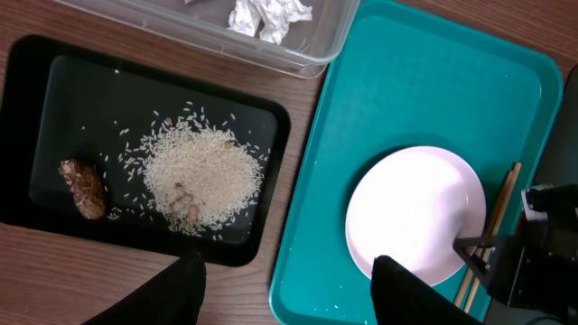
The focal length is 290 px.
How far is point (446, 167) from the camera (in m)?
0.375
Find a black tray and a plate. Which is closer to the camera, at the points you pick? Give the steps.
Black tray: pixel (75, 89), depth ≈ 31.0 cm
Plate: pixel (418, 199), depth ≈ 38.0 cm
Comparison: 31.0 < 38.0
Closer to the camera: black tray
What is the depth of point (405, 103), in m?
0.363
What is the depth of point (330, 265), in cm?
38.0
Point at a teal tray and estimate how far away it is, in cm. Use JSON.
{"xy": [434, 85], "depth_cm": 36.5}
